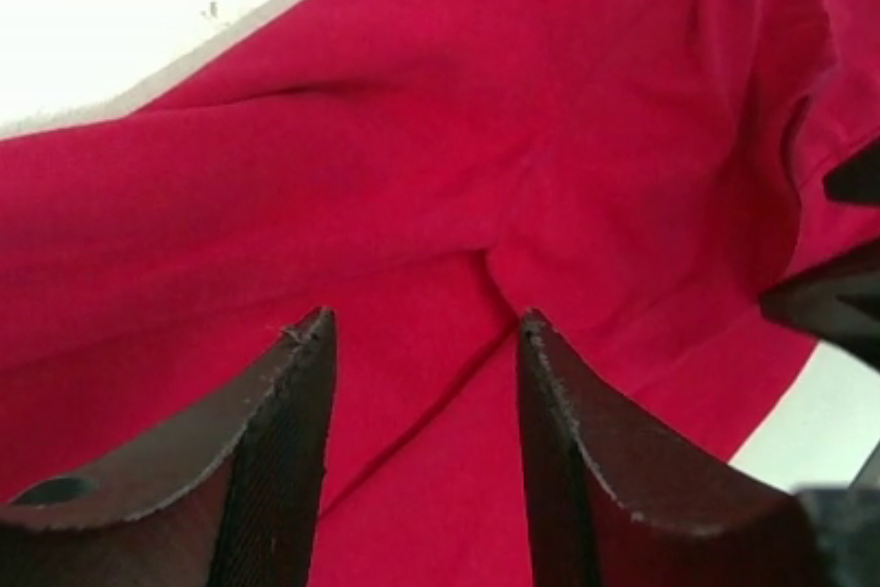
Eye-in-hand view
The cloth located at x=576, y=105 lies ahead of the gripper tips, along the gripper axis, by five inches.
